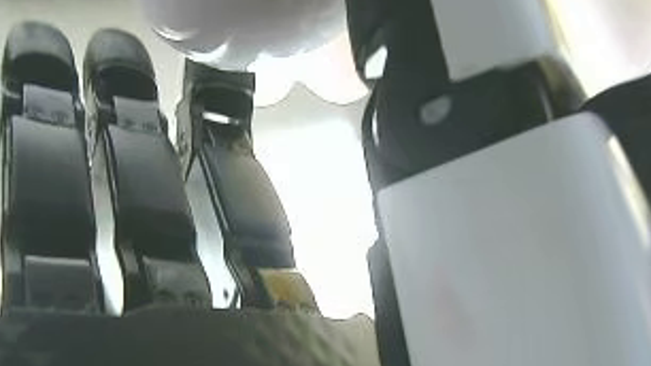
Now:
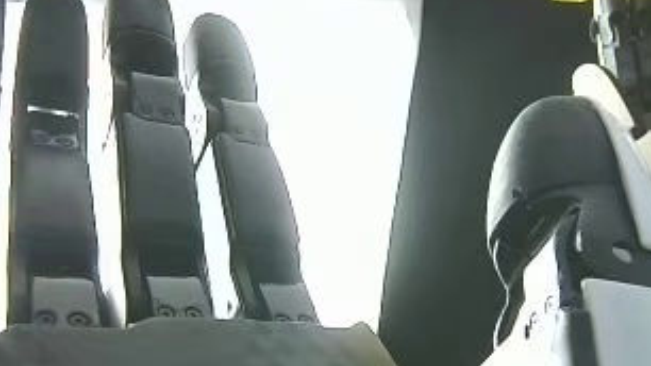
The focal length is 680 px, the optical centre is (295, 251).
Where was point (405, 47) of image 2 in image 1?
[365, 195]
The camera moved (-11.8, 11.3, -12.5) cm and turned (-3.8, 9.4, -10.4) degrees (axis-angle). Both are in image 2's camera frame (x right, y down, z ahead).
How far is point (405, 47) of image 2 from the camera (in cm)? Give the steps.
Same point in image 1: (365, 195)
Lens distortion: small
Corrected for the turn = (365, 195) rotated by (3.8, -9.4, 10.4) degrees = (267, 153)
Disparity in x = 267 - 405 = -138 px
Pixels from centre = 267 - 295 = -28 px
Depth = (focal length × move right - pixels from centre × move ahead) / disparity = (680 × (-11.8) - (-28) × (-12.5)) / (-138) = (-8024 - 350) / (-138) = -8374 / (-138) = 60.7 cm
